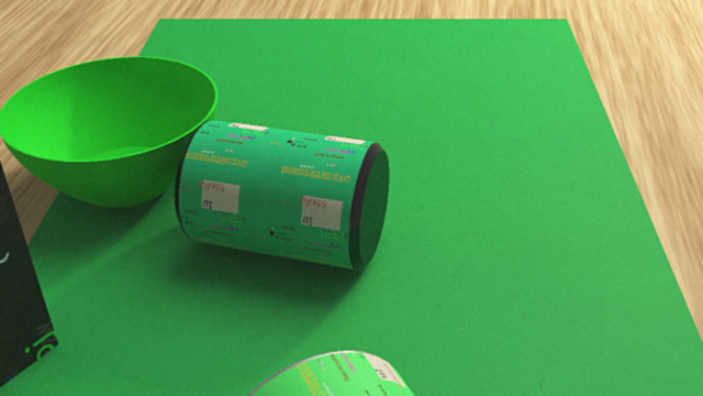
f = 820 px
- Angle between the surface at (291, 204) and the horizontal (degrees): 61
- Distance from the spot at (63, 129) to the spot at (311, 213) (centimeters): 22.9
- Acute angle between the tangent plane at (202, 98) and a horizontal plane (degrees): 67
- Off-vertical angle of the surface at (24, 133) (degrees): 27
